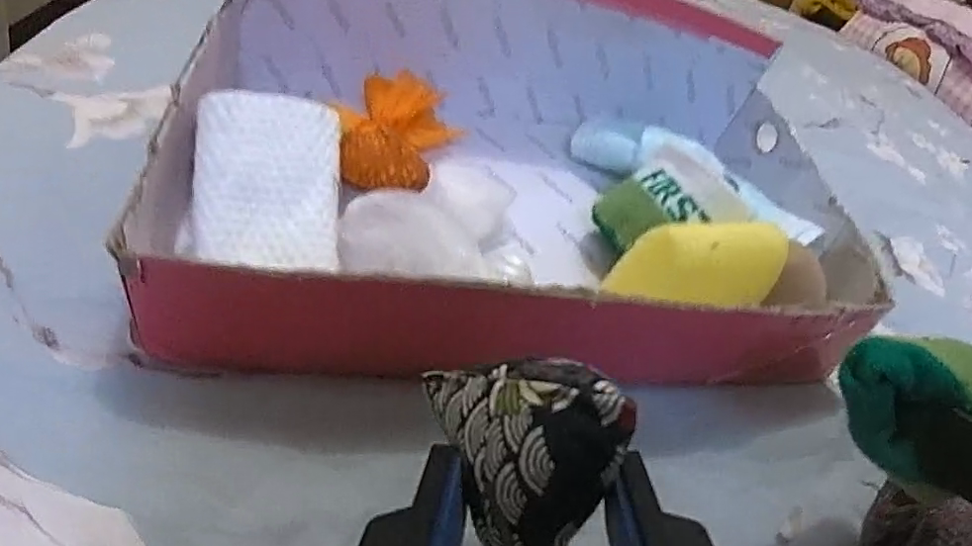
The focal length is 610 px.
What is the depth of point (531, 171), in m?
0.280
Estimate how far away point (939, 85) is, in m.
1.094
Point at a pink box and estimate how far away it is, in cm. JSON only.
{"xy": [530, 46], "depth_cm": 27.7}
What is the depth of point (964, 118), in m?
1.036
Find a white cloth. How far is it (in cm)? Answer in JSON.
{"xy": [265, 167], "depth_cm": 17.2}
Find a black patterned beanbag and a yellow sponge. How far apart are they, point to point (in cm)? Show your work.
Black patterned beanbag: pixel (540, 430), depth ≈ 10.6 cm
Yellow sponge: pixel (722, 265), depth ≈ 18.8 cm
Difference in the image plane ≈ 7.0 cm
Depth difference = 18.8 - 10.6 = 8.2 cm
Total distance = √(difference in the image plane² + depth difference²) = √(7.0² + 8.2²) = 10.8 cm
